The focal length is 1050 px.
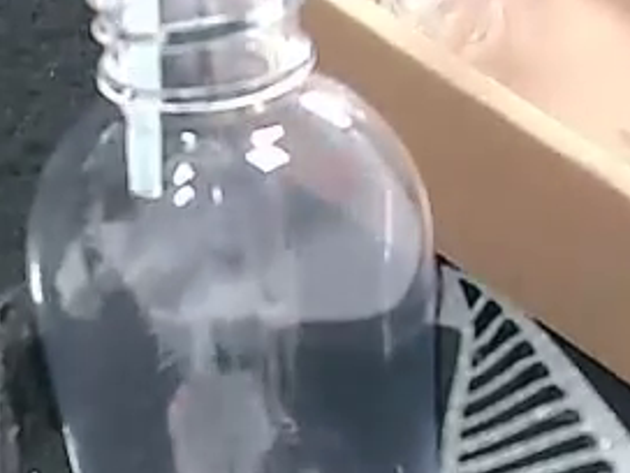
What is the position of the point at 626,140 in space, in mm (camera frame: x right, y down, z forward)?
(86, -27, 299)

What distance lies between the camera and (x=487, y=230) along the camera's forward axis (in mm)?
257

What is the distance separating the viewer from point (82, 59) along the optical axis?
0.263 meters

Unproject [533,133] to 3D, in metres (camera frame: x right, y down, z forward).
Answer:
(0.047, -0.022, 0.231)

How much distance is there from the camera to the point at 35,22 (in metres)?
0.264

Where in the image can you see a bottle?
[242, 402]

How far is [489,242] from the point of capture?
260mm

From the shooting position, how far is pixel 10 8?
0.867ft

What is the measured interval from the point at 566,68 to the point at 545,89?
0.043 ft

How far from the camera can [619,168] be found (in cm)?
23.1

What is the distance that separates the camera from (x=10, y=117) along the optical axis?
247mm

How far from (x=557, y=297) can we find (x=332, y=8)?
88 mm

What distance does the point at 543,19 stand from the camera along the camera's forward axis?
1.049 feet
